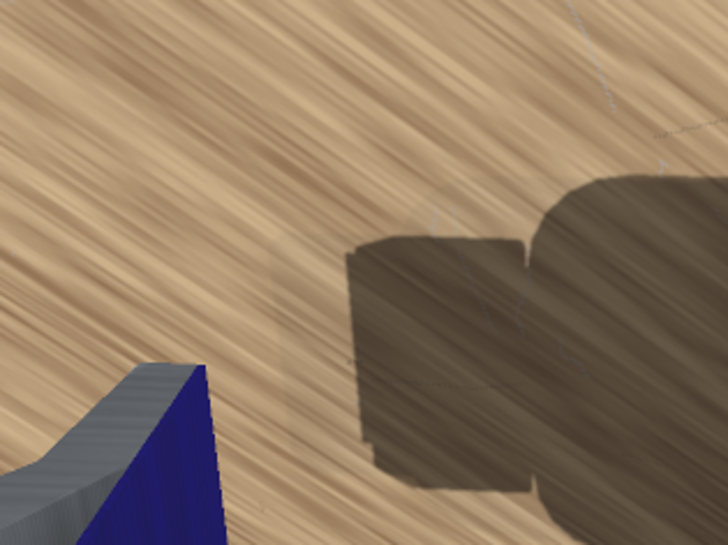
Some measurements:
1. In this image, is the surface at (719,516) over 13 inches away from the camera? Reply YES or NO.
NO.
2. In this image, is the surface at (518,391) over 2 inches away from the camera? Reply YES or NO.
YES.
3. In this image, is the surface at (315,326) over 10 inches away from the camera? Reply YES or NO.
NO.
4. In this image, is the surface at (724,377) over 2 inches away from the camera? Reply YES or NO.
YES.
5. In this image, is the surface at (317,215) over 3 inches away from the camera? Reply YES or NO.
YES.
